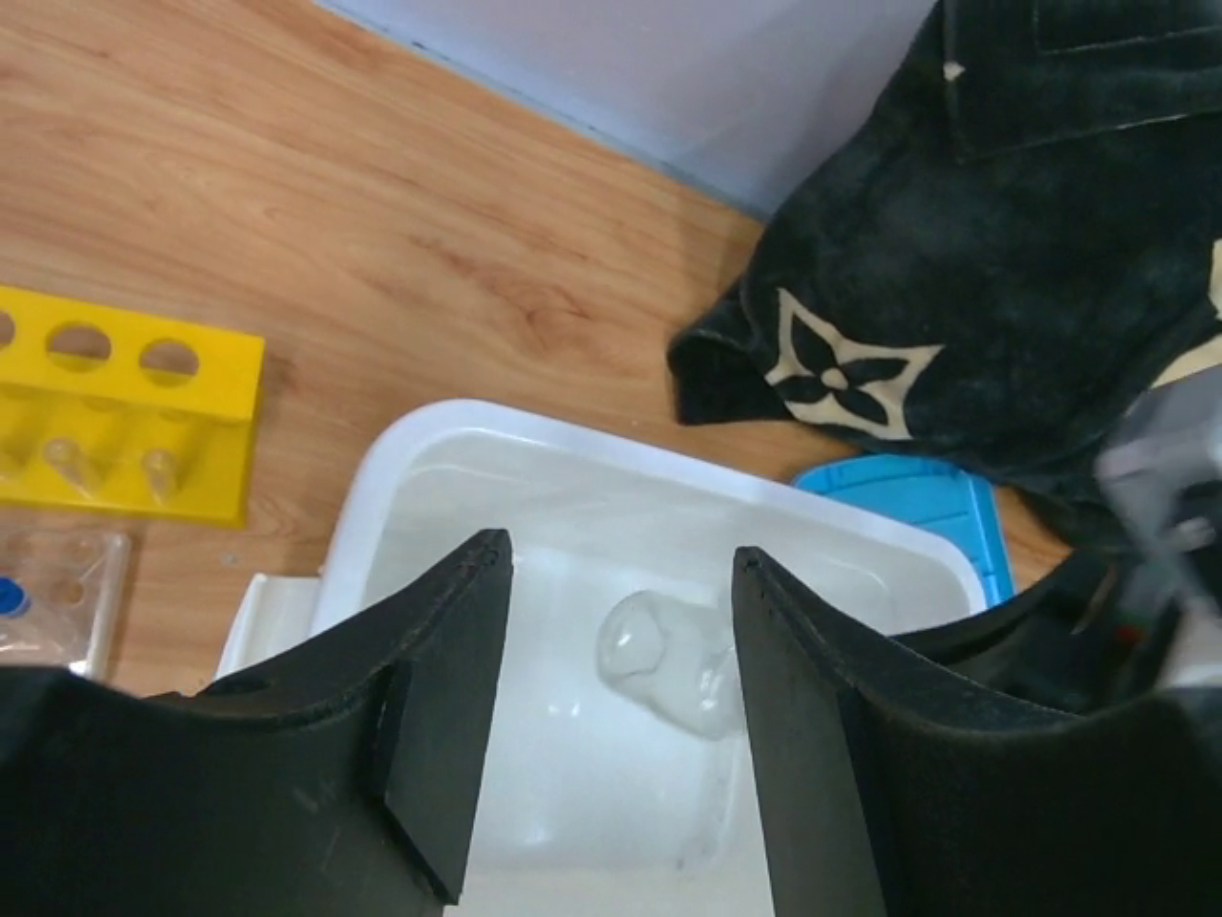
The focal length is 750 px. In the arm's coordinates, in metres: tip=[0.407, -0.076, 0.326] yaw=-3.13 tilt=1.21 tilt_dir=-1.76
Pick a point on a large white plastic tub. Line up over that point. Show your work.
Large white plastic tub: pixel (617, 812)
Going straight down, the gripper lands at: (362, 631)
Error right in the picture ≈ 0.167 m
Error up in the picture ≈ -0.102 m
Picture right, in the arm's axes = (cos(yaw), sin(yaw)) = (cos(-3.13), sin(-3.13)) = (-1.000, -0.012)
Picture up, in the arm's axes = (-sin(yaw), cos(yaw)) = (0.012, -1.000)
Move = error right * picture right + error up * picture up = 0.167 * (-1.000, -0.012) + (-0.102) * (0.012, -1.000) = (-0.168, 0.100) m
Goal = tip + move = (0.407, -0.076) + (-0.168, 0.100) = (0.239, 0.024) m
Length of the move = sqrt((-0.168)^2 + 0.100^2) = 0.196 m
Lined up to begin with (within 0.02 m)? 0.196 >= 0.02, so no
